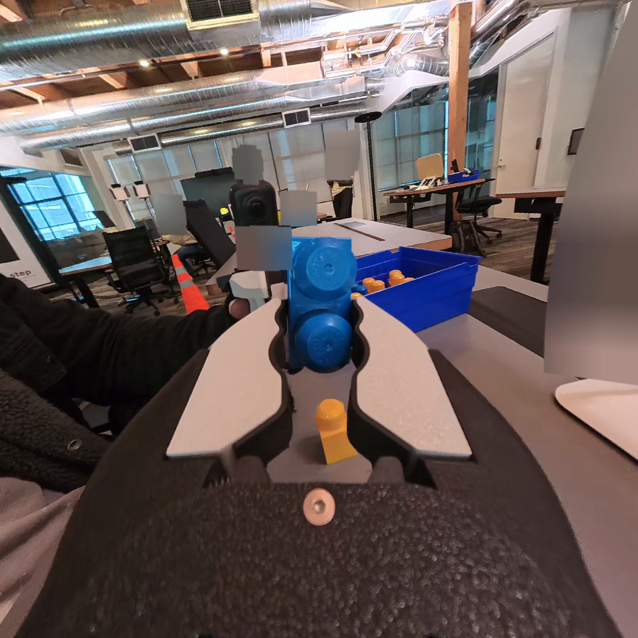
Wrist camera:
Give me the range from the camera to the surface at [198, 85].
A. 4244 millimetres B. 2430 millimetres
A

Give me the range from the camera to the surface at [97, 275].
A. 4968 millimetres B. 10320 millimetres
A

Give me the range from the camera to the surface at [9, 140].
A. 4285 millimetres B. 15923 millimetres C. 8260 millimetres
A

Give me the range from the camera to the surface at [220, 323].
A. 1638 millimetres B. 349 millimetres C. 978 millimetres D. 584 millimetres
B

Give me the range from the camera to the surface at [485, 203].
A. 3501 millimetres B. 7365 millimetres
A

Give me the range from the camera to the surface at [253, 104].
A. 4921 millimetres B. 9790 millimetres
A

